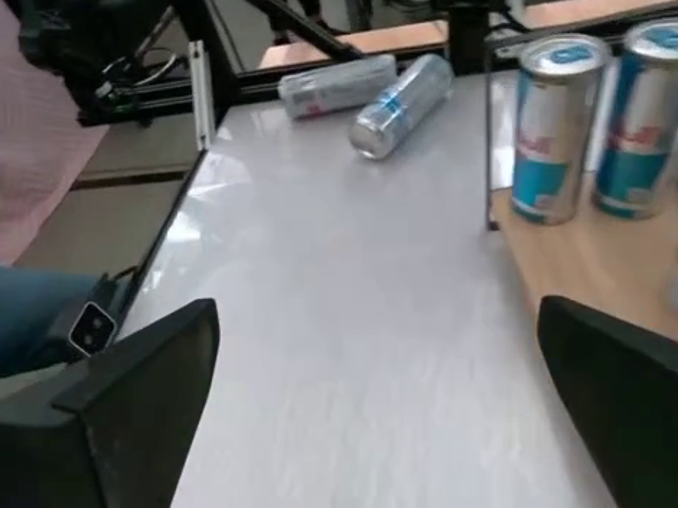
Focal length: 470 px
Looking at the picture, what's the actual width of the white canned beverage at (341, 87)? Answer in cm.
5 centimetres
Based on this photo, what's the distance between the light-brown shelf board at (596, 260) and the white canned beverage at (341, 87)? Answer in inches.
15 inches
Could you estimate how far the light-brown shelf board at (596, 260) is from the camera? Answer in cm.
35 centimetres
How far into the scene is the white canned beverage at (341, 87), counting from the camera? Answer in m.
0.61 metres
